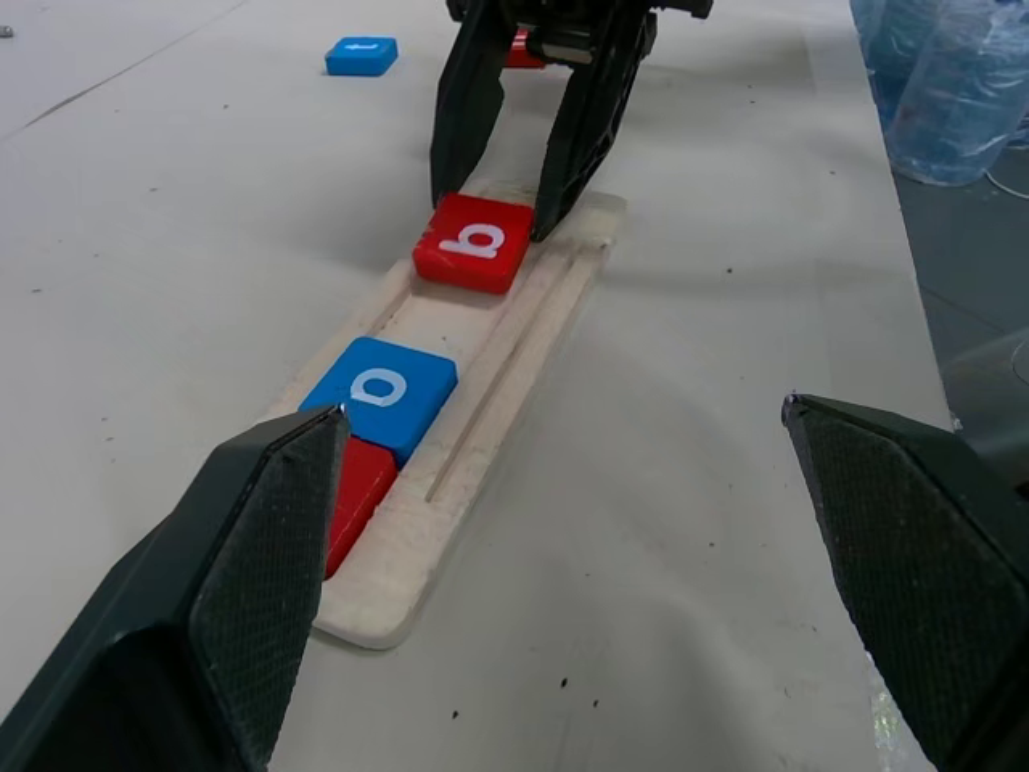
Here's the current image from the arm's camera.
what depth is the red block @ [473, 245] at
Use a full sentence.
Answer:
The distance from the camera to the red block @ [473, 245] is 199 mm.
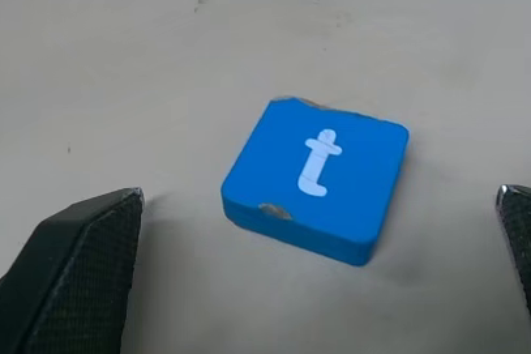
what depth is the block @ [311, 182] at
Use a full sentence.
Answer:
The distance from the camera to the block @ [311, 182] is 98 mm.
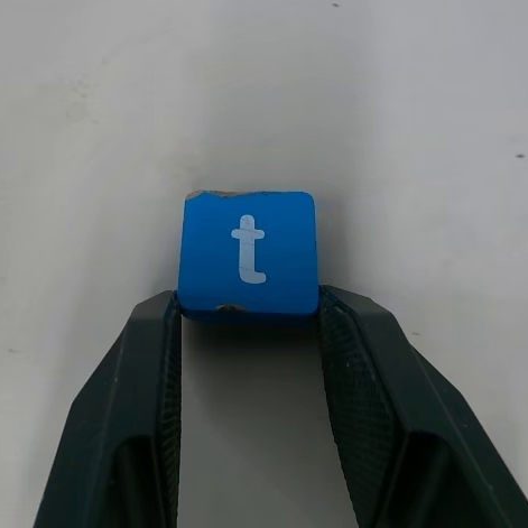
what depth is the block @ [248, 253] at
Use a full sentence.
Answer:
The distance from the camera to the block @ [248, 253] is 93 mm.
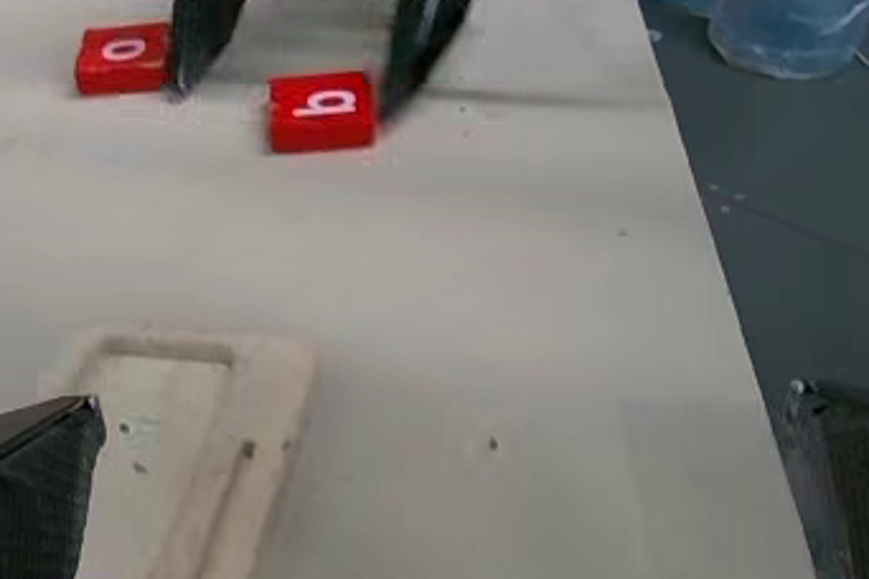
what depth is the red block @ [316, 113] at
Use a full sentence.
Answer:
The distance from the camera to the red block @ [316, 113] is 290 mm.
